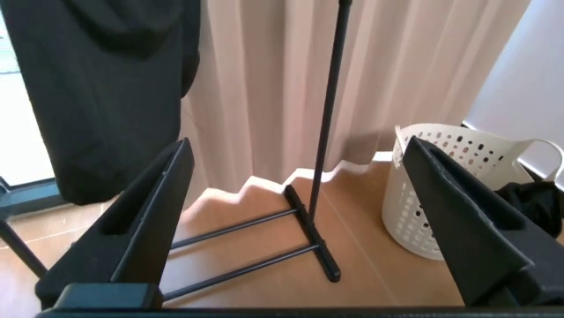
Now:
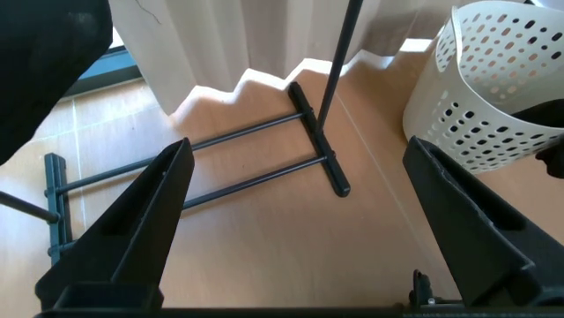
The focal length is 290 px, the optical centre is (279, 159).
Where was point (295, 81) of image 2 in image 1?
[290, 185]
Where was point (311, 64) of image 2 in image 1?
[303, 172]
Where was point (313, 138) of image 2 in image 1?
[305, 229]
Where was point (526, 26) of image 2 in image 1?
[458, 140]
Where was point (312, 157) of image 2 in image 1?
[305, 246]
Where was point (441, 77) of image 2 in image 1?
[398, 173]
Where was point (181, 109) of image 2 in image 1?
[194, 207]
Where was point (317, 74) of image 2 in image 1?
[308, 180]
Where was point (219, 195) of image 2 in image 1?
[222, 280]
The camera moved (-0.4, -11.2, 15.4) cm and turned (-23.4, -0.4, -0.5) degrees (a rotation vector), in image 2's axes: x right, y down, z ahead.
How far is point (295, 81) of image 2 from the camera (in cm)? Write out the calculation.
In image 1: (290, 185)
Lens distortion: small
Corrected for the turn = (290, 185) rotated by (23.4, 0.4, 0.5) degrees = (293, 63)
Parallax in y = 63 - 81 = -18 px
Pixels from centre = 63 - 159 = -96 px
Depth = (focal length * move down - pixels from centre * move ahead) / parallax = (290 * (-11.2) - (-96) * 15.4) / (-18) = (-3248 - (-1478.4)) / (-18) = -1769.6 / (-18) = 98.3 cm
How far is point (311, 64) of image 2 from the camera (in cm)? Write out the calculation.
In image 1: (303, 172)
Lens distortion: small
Corrected for the turn = (303, 172) rotated by (23.4, 0.4, 0.5) degrees = (307, 49)
Parallax in y = 49 - 64 = -15 px
Pixels from centre = 49 - 159 = -110 px
Depth = (focal length * move down - pixels from centre * move ahead) / parallax = (290 * (-11.2) - (-110) * 15.4) / (-15) = (-3248 - (-1694)) / (-15) = -1554 / (-15) = 103.6 cm
